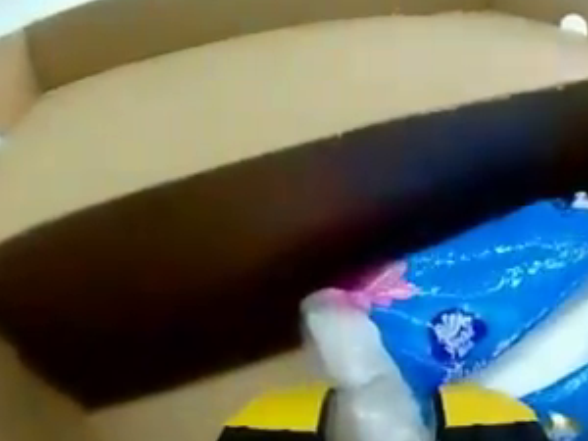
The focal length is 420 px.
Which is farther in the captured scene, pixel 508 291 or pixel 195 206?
pixel 508 291

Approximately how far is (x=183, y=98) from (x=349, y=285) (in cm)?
8.3

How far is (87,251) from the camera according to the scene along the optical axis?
9.2 cm

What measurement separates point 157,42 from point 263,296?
14.8 centimetres

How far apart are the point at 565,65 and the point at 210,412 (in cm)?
18.3

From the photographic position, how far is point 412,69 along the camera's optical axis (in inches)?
4.88

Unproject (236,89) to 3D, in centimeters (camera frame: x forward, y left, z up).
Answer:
(12.9, 2.0, 4.2)

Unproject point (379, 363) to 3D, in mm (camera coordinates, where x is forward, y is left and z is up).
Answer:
(118, -24, -43)

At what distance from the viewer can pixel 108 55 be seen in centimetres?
19.4

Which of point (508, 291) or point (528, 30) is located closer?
point (508, 291)

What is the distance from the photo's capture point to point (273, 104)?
0.110 meters

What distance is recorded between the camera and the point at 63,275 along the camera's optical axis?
0.311 feet

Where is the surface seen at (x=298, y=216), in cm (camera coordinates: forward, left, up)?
(11.1, -0.1, 0.1)

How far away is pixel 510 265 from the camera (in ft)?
0.412

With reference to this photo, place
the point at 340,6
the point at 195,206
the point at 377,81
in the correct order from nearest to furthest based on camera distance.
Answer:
1. the point at 195,206
2. the point at 377,81
3. the point at 340,6

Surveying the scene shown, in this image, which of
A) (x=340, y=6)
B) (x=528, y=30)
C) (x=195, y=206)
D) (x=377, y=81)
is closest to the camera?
(x=195, y=206)

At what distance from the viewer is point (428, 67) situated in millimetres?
124

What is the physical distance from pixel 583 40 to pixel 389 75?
5.03 inches

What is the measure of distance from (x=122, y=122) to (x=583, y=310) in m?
0.165

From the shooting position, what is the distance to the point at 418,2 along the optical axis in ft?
0.739

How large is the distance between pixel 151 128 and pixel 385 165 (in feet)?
0.217

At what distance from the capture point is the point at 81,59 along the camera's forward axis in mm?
190

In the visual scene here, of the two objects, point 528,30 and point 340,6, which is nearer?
point 528,30
